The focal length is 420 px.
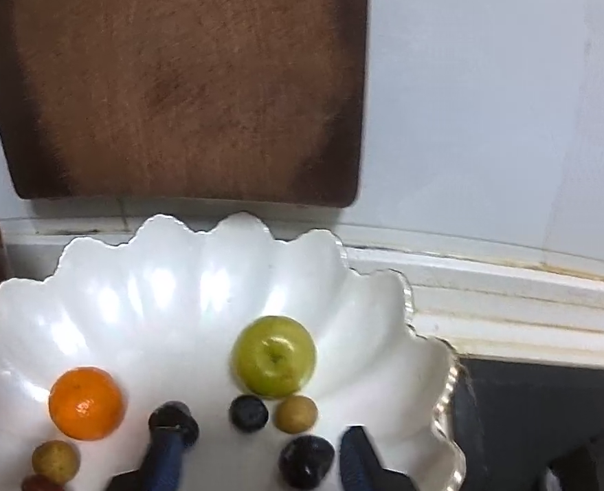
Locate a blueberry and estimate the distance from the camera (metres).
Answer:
(249,414), 0.216 metres

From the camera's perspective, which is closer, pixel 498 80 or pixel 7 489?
pixel 7 489

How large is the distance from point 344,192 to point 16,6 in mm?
257

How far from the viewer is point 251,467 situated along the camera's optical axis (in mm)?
200

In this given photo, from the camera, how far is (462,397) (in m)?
0.25

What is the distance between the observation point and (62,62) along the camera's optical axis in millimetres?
229

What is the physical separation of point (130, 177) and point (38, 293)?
101 mm

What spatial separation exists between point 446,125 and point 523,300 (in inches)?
5.95

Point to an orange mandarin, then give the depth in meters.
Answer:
(86, 403), 0.197 meters

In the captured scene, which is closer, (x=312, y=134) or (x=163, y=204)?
(x=312, y=134)

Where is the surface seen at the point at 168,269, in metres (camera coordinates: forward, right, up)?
(0.294, -0.095, -0.016)

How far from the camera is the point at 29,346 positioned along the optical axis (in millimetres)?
229

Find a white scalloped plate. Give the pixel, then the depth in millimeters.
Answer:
[185,289], 294 millimeters

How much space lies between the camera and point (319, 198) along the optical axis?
26.0 cm

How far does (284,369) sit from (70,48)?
241 mm

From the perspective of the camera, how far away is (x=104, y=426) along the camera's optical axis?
201 mm

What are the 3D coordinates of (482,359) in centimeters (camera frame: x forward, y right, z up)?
(27.2, 12.9, -7.5)

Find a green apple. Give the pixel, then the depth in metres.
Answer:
(273, 356), 0.220 metres

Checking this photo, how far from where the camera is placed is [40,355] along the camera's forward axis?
0.23 meters

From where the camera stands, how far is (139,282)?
286mm
